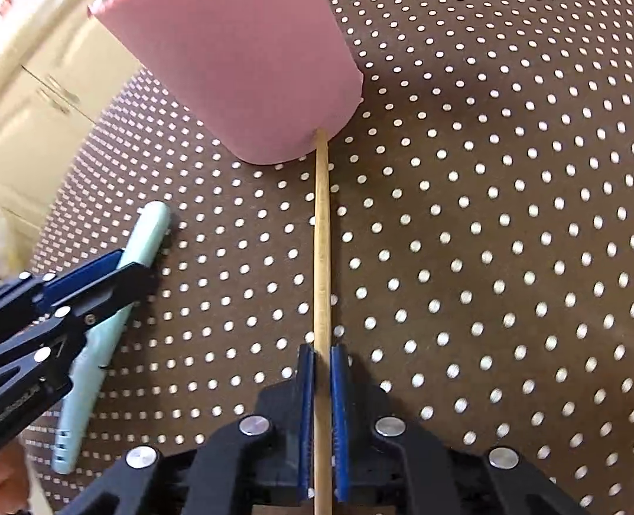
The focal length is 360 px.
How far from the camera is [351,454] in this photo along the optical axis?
7.0 centimetres

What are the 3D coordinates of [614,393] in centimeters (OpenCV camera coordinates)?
(11.4, 5.1, 9.8)

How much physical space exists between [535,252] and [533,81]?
0.098m

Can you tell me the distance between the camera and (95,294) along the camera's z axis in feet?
0.569

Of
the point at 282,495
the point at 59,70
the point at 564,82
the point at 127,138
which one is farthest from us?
the point at 59,70

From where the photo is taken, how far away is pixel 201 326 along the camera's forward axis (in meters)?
0.177

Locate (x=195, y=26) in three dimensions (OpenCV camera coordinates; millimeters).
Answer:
(-44, -85, 110)

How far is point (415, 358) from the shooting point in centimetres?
13.4

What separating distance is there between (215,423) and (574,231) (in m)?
0.181

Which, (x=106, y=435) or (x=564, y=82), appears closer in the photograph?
(x=564, y=82)

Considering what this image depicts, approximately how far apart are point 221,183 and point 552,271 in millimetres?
175

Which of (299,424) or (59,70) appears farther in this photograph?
(59,70)

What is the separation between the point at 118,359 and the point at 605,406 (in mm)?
248

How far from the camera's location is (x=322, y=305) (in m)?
0.140

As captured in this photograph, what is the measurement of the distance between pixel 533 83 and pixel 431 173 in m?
0.083

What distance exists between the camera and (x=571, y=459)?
0.096 m

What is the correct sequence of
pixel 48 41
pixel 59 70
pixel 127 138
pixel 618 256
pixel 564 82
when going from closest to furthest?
1. pixel 618 256
2. pixel 564 82
3. pixel 127 138
4. pixel 48 41
5. pixel 59 70

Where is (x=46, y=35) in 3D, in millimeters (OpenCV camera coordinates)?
(-708, -588, 624)

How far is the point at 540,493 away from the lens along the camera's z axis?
5.0 centimetres

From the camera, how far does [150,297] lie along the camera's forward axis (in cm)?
19.6

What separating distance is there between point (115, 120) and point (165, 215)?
176mm

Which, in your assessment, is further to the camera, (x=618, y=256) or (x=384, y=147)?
(x=384, y=147)

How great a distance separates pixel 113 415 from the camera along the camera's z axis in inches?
7.12
